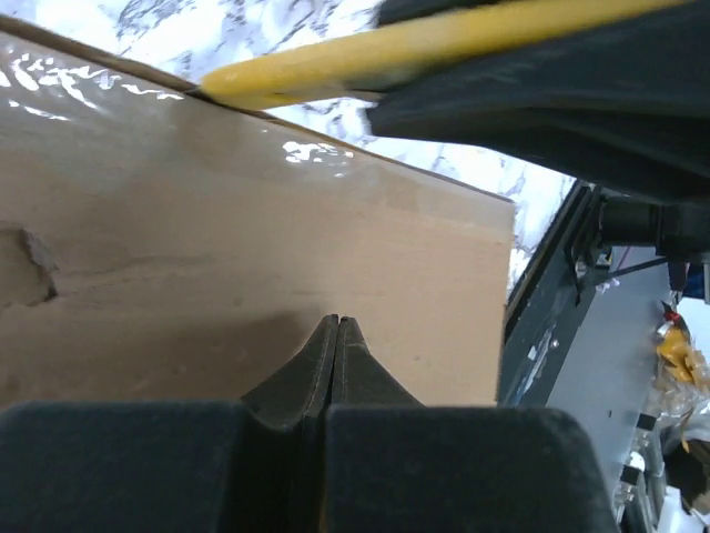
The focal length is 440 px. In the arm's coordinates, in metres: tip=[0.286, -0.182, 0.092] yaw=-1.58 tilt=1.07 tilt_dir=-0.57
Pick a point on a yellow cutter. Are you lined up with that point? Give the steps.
Yellow cutter: pixel (375, 60)
Spot straight below the gripper: (306, 320)
Offset right in the picture ≈ -0.032 m, ignoring height (the point only appears right of the landing spot because of the viewpoint)
Offset up in the picture ≈ 0.065 m
Picture right, in the arm's axes = (cos(yaw), sin(yaw)) = (cos(-1.58), sin(-1.58)) = (-0.009, -1.000)
Picture up, in the arm's axes = (-sin(yaw), cos(yaw)) = (1.000, -0.009)
Move = offset right × picture right + offset up × picture up = -0.032 × (-0.009, -1.000) + 0.065 × (1.000, -0.009) = (0.065, 0.031) m
Target = tip + move = (0.286, -0.182) + (0.065, 0.031) = (0.351, -0.151) m
Length of the move = √(0.065² + 0.031²) = 0.072 m
Lined up (within 0.02 m)? 0.072 ≥ 0.02, so no
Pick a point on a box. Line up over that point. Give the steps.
Box: pixel (183, 233)
Spot straight below the gripper: (306, 320)
Offset right in the picture ≈ -0.045 m
Offset up in the picture ≈ 0.031 m
Picture right, in the arm's axes = (cos(yaw), sin(yaw)) = (cos(-1.58), sin(-1.58)) = (-0.009, -1.000)
Picture up, in the arm's axes = (-sin(yaw), cos(yaw)) = (1.000, -0.009)
Move = offset right × picture right + offset up × picture up = -0.045 × (-0.009, -1.000) + 0.031 × (1.000, -0.009) = (0.031, 0.045) m
Target = tip + move = (0.286, -0.182) + (0.031, 0.045) = (0.317, -0.137) m
Length of the move = √(0.031² + 0.045²) = 0.055 m
Lined up before moving (within 0.02 m)? 0.055 ≥ 0.02, so no
